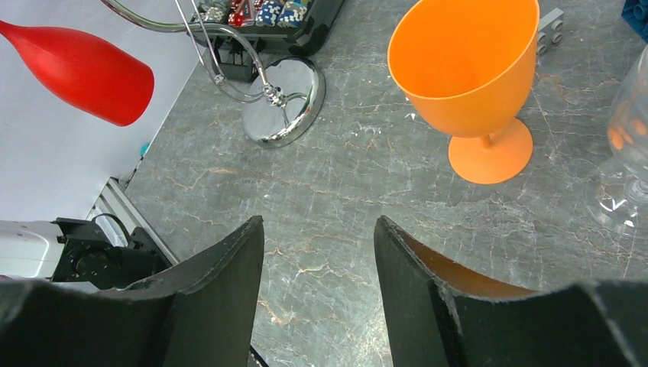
Q: What left-right shift would put the TCP in line with the orange foot disc? [centimeters]
A: 16.1 centimeters to the right, more or less.
Q: Please report the distance between the fingertips and the blue block. [centimeters]
A: Approximately 34.3 centimeters.
Q: how far is the hand from the orange goblet at the finger tips
[centimeters]
A: Estimated at 17.5 centimeters.
Q: What distance along the pointing axis separates the jaws from the orange foot disc? [centimeters]
A: Approx. 13.1 centimeters.
